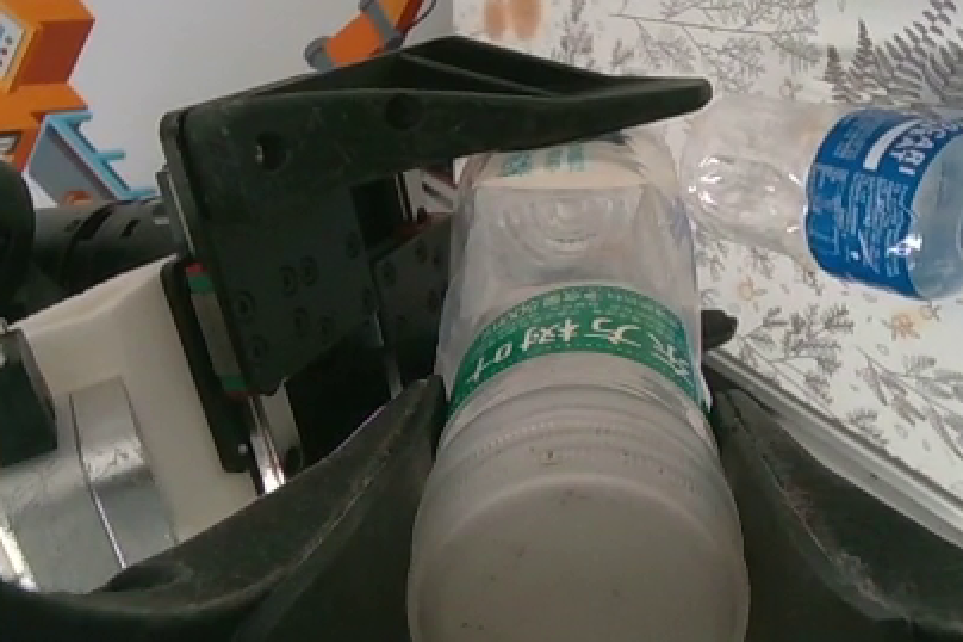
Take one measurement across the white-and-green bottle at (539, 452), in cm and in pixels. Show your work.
True size ≈ 3.6 cm
Edge pixels: (434, 469), (707, 427)
Size in pixels = √((707 − 434)² + (469 − 427)²) = 276 px
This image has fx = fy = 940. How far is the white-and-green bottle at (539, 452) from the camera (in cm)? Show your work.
Depth = focal length × true size / size in pixels = 940 × 3.6 / 276 = 12.3 cm
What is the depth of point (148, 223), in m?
0.238
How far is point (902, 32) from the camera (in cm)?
37.2
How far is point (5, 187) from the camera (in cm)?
22.7
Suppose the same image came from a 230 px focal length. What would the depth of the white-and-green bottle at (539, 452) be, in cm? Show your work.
Depth = focal length × true size / size in pixels = 230 × 3.6 / 276 = 3.0 cm
